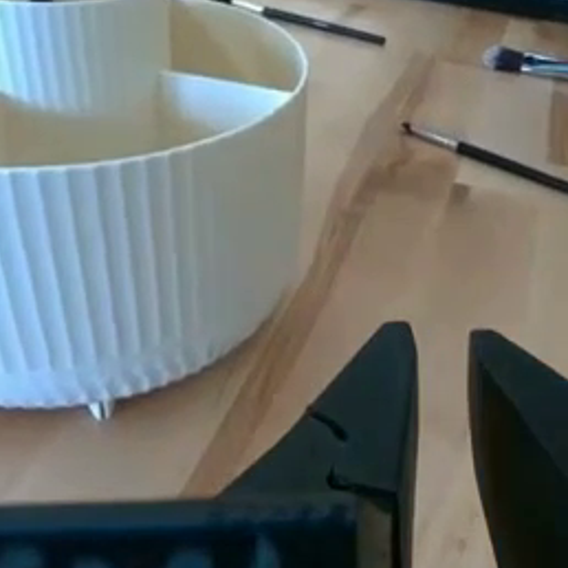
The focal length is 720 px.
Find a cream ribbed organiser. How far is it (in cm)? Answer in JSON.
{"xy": [36, 192], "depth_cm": 16.1}
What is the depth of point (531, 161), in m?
0.388
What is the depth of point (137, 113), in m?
0.209
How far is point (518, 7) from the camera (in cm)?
61.8
